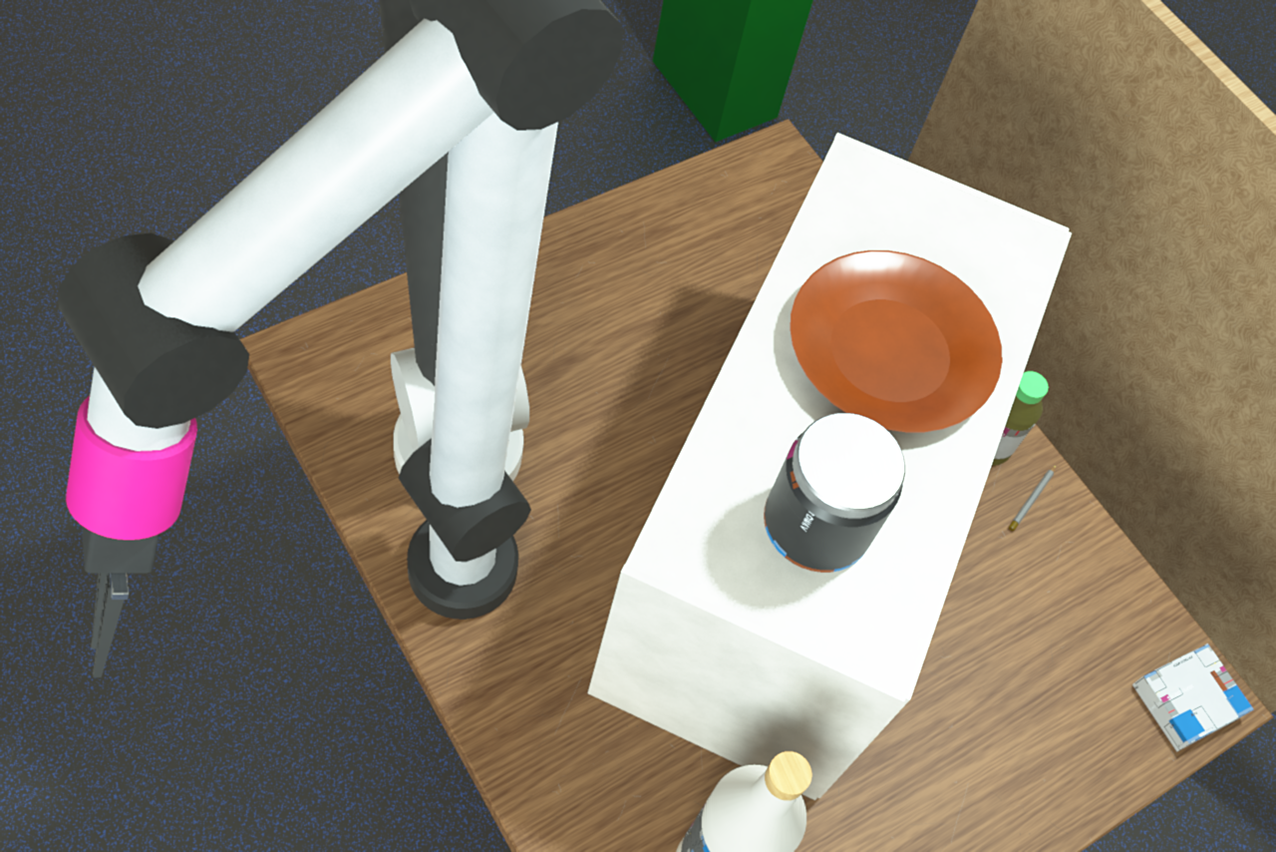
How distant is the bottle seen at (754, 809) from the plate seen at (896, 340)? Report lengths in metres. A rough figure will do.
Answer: 0.4 metres
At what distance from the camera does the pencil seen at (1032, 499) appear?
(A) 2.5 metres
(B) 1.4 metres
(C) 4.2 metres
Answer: B
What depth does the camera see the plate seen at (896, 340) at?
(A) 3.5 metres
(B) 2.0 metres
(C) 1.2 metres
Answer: C
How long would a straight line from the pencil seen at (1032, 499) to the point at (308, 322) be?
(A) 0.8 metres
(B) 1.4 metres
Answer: A
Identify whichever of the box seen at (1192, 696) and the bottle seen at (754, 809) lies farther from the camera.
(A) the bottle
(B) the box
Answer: B
